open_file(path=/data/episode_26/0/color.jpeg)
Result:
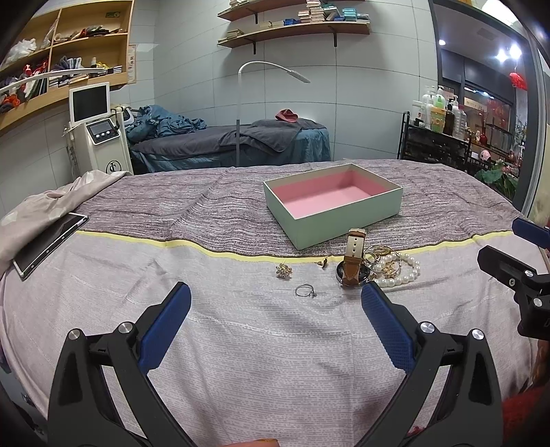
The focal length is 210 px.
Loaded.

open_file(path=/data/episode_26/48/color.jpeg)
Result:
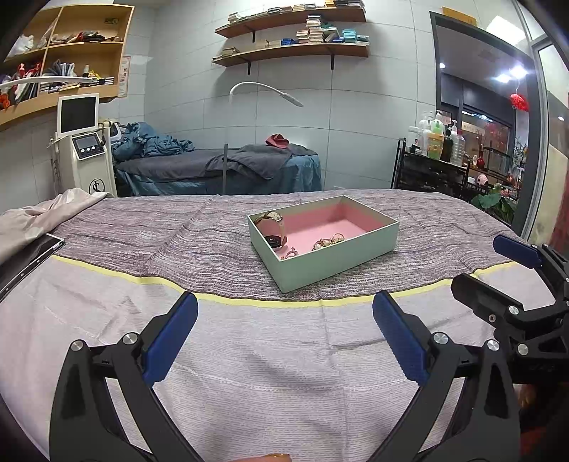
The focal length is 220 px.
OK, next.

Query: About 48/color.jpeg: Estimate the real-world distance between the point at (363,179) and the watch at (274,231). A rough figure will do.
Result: 1287 mm.
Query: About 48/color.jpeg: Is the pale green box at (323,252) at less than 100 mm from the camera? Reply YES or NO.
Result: NO.
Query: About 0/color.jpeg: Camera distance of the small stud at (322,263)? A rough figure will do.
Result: 253 mm.
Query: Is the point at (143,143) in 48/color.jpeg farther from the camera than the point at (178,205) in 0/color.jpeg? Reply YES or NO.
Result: YES.
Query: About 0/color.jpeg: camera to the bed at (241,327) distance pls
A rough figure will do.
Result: 172 mm.
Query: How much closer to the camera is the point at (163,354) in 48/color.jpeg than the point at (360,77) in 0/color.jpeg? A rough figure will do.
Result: 1056 mm.
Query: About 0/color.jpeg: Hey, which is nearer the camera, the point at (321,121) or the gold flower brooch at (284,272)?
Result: The gold flower brooch at (284,272).
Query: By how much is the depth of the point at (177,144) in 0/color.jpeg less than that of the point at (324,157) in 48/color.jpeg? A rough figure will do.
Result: 225 mm.
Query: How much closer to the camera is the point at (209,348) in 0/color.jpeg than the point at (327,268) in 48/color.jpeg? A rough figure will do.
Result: 118 mm.
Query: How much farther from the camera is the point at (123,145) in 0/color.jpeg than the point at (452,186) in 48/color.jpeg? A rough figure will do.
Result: 344 mm.
